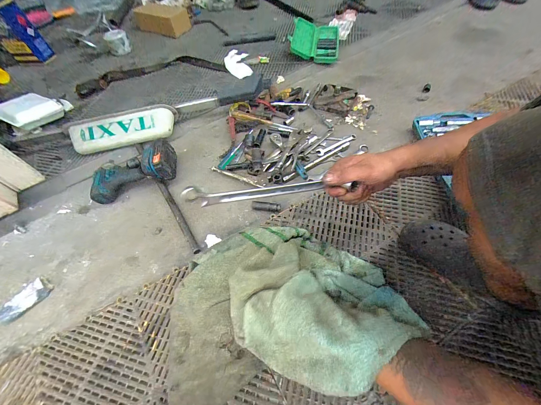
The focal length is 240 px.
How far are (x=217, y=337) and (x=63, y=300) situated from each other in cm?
39.9

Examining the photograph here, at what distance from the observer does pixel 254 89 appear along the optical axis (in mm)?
895

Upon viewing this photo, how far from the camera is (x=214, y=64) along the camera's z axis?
3.406 ft

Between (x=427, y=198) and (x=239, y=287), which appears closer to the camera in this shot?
(x=239, y=287)

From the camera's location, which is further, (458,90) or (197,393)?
(458,90)

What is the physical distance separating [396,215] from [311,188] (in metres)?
0.350

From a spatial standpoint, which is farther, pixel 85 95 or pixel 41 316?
pixel 85 95

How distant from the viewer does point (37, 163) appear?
769 mm

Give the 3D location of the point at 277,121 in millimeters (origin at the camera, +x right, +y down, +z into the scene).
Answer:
(24, -284, 833)

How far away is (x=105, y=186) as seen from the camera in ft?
2.169

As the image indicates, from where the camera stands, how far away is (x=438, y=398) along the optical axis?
0.236 m

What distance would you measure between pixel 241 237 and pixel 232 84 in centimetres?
69.0

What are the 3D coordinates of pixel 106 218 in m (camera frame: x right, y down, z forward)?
(-0.456, 0.043, 0.659)

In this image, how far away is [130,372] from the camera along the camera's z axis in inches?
18.01

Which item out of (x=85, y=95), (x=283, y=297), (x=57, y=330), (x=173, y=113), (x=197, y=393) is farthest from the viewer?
(x=85, y=95)

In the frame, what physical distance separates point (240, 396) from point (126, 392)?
215 mm

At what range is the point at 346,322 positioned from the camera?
0.312 m

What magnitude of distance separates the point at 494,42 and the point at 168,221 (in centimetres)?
135.4

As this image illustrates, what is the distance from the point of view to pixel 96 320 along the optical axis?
51.1cm

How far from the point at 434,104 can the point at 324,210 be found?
0.605 meters

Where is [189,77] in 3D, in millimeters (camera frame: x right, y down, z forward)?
(-338, -525, 991)

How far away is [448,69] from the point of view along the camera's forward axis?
0.882 meters

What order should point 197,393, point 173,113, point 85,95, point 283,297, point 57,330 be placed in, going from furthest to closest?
point 85,95
point 173,113
point 57,330
point 197,393
point 283,297
